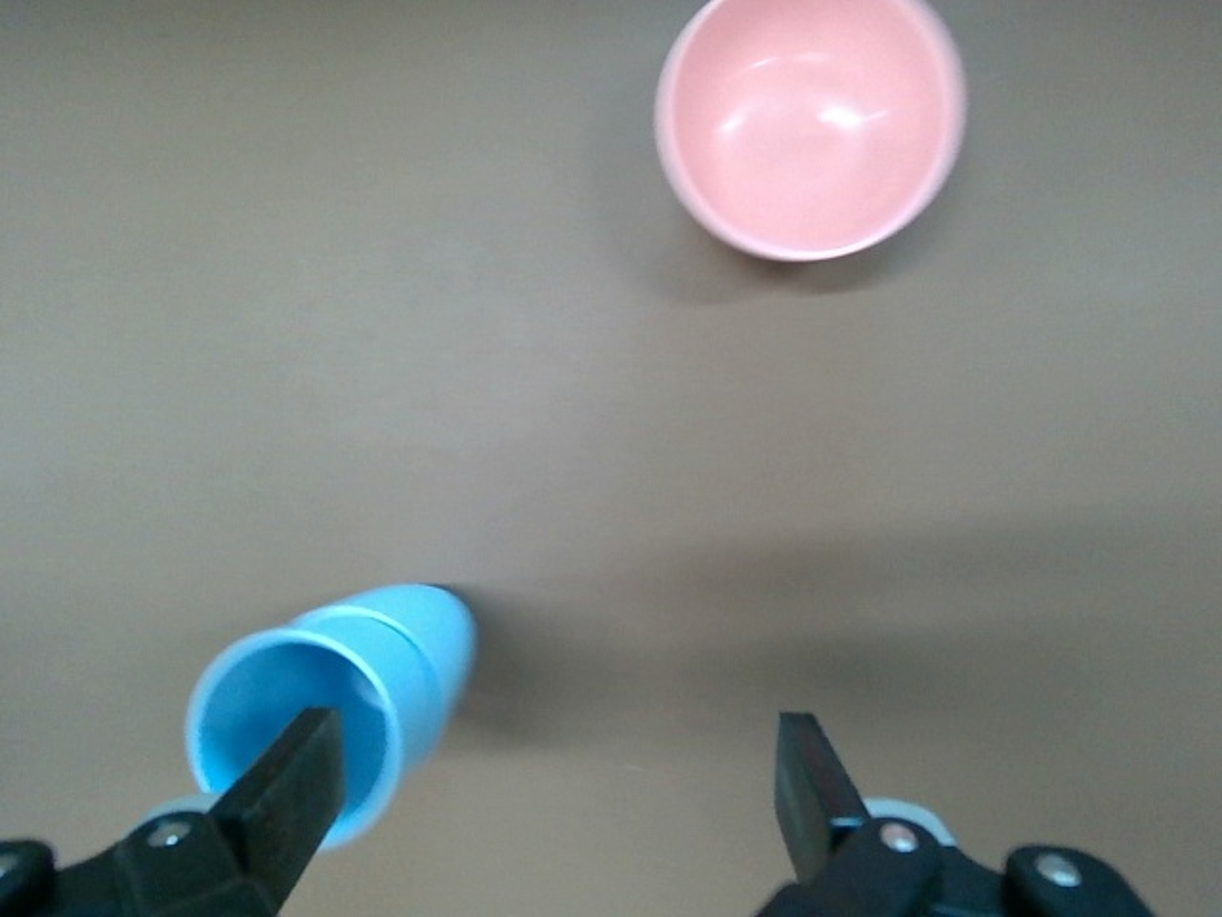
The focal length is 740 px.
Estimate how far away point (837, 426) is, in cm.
40.0
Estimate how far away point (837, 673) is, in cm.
40.7
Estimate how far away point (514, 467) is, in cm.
41.2
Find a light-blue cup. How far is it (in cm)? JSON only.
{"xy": [384, 654], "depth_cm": 27.9}
